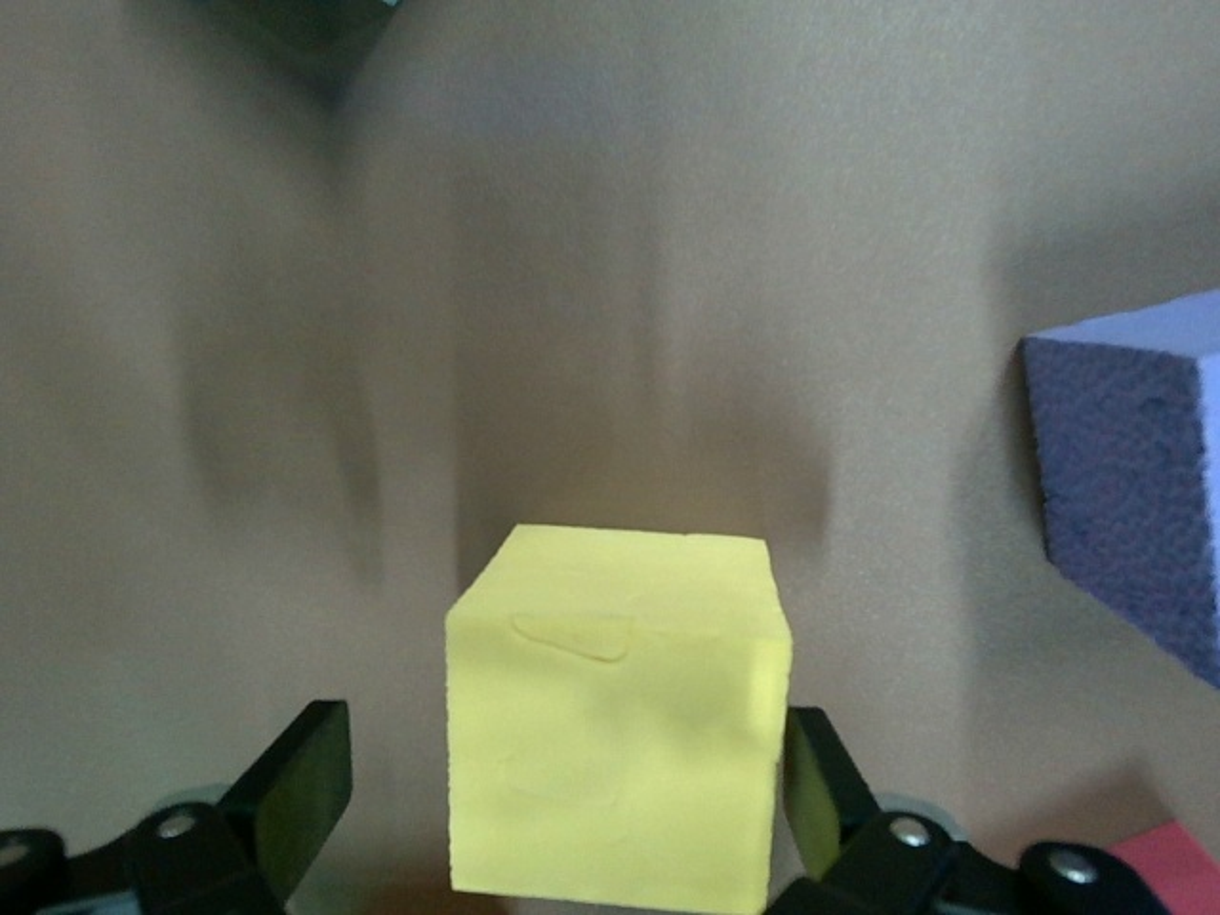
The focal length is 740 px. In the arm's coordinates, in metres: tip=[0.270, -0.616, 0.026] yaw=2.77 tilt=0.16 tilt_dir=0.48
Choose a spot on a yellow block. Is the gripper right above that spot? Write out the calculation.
Yellow block: pixel (622, 713)
Where the gripper would land: (569, 745)
Error right in the image ≈ 0.015 m
Error up in the image ≈ 0.023 m
Image right, in the arm's axes = (cos(yaw), sin(yaw)) = (cos(2.77), sin(2.77)) = (-0.932, 0.363)
Image up, in the arm's axes = (-sin(yaw), cos(yaw)) = (-0.363, -0.932)
Move = error right × image right + error up × image up = 0.015 × (-0.932, 0.363) + 0.023 × (-0.363, -0.932) = (-0.022, -0.016) m
Goal = tip + move = (0.270, -0.616) + (-0.022, -0.016) = (0.248, -0.632) m
Length of the move = √((-0.022)² + (-0.016)²) = 0.027 m
Lined up (within 0.02 m)? 0.027 ≥ 0.02, so no
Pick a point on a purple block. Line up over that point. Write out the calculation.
Purple block: pixel (1146, 479)
Where the gripper would land: (569, 745)
Error right in the image ≈ 0.109 m
Error up in the image ≈ 0.063 m
Image right, in the arm's axes = (cos(yaw), sin(yaw)) = (cos(2.77), sin(2.77)) = (-0.932, 0.363)
Image up, in the arm's axes = (-sin(yaw), cos(yaw)) = (-0.363, -0.932)
Move = error right × image right + error up × image up = 0.109 × (-0.932, 0.363) + 0.063 × (-0.363, -0.932) = (-0.124, -0.019) m
Goal = tip + move = (0.270, -0.616) + (-0.124, -0.019) = (0.146, -0.635) m
Length of the move = √((-0.124)² + (-0.019)²) = 0.125 m
Lined up already (within 0.02 m)? 0.125 ≥ 0.02, so no
